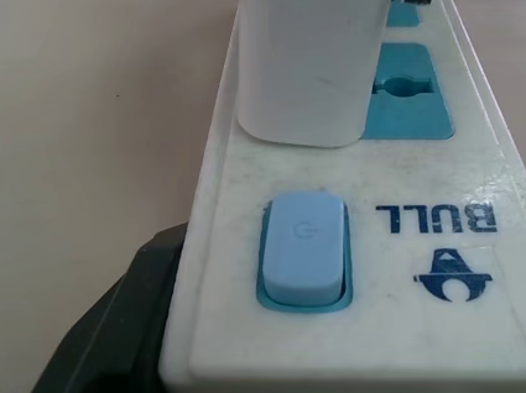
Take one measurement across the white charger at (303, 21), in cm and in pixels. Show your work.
Actual span ~ 2.3 cm
Edge pixels: (237, 21), (385, 23)
Span in pixels = sqrt((385 - 237)**2 + (23 - 21)**2) = 148 px
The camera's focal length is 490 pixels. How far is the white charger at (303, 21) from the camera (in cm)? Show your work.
Depth = focal length * actual span / span in pixels = 490 * 2.3 / 148 = 7.6 cm
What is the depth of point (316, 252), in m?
0.07
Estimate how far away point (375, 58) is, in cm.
8.1
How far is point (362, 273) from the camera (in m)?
0.07
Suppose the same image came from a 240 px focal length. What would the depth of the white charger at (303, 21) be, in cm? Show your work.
Depth = focal length * actual span / span in pixels = 240 * 2.3 / 148 = 3.7 cm
